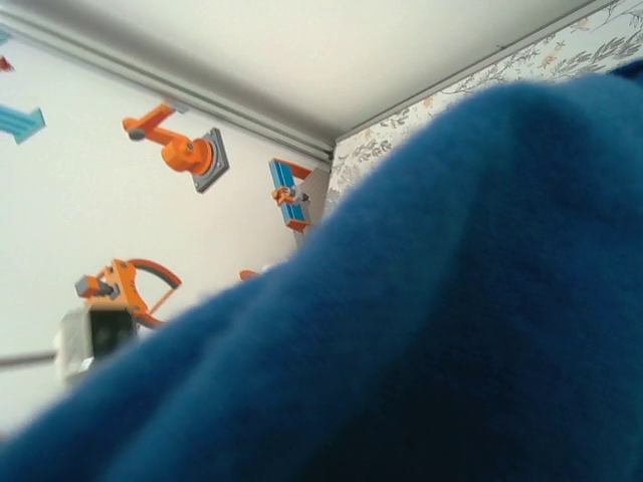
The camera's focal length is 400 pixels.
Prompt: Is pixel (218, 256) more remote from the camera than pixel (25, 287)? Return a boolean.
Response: True

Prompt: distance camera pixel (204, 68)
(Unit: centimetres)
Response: 70.5cm.

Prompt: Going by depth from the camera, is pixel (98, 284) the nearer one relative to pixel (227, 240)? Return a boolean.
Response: True

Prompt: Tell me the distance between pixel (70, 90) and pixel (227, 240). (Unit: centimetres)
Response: 34.0cm.

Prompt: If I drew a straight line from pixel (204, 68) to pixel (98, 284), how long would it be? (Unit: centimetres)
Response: 41.1cm.

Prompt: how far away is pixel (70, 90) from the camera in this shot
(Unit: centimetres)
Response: 60.9cm.

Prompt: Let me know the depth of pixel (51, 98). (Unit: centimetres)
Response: 59.5cm.

